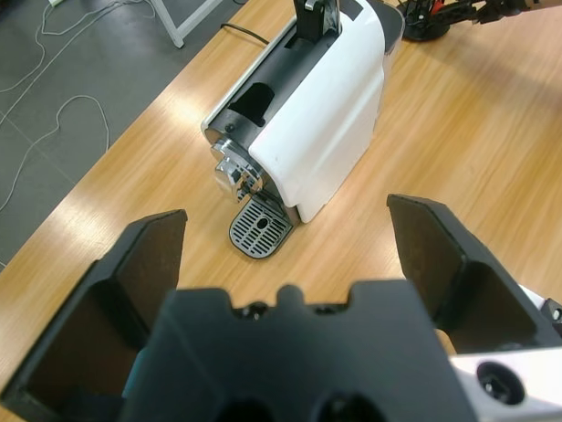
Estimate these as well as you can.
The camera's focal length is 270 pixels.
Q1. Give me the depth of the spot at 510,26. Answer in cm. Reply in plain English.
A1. Somewhere near 49.1 centimeters.

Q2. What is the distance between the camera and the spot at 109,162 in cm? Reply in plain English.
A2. It's roughly 54.0 centimeters from the lens.

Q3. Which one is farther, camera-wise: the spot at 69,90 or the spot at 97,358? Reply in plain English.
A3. It's the spot at 69,90.

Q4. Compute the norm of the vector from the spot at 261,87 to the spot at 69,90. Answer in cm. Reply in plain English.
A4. Just about 213.9 centimeters.

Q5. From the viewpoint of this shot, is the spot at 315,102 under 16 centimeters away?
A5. No.

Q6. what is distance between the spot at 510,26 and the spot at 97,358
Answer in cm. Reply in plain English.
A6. It's about 73.5 centimeters.

